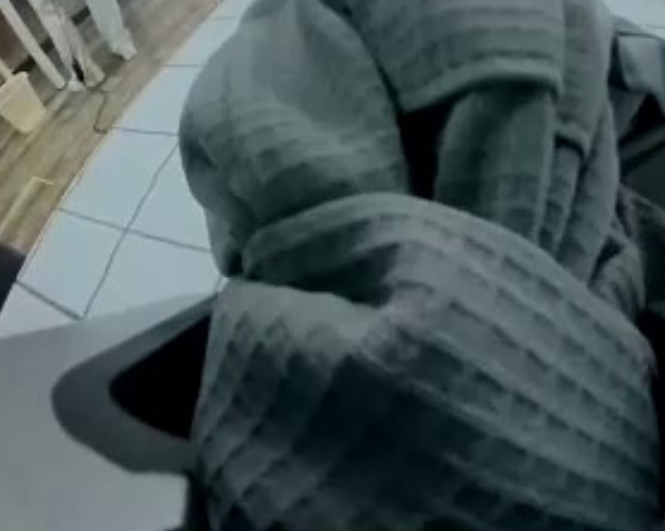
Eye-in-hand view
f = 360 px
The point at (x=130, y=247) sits 20 cm from the camera.
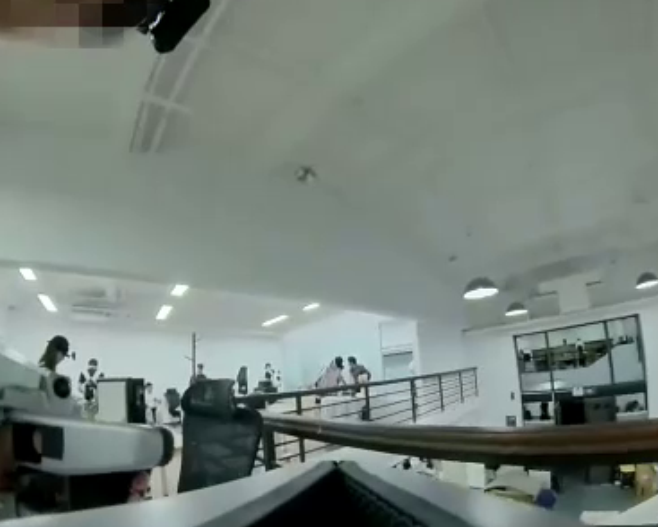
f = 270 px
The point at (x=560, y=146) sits 264 cm from the camera.
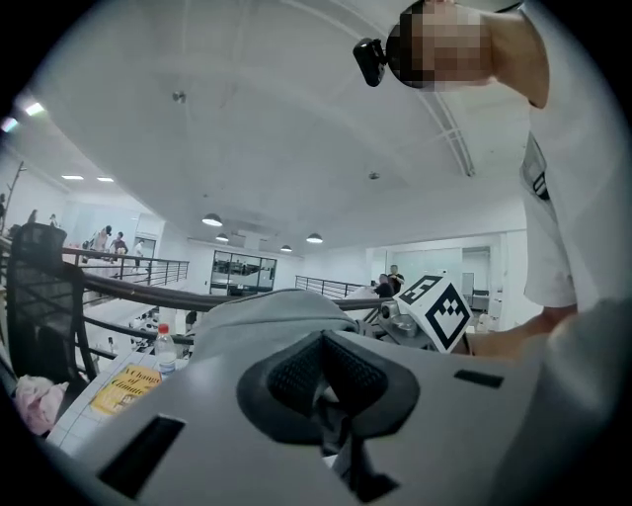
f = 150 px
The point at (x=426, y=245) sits 419 cm from the camera.
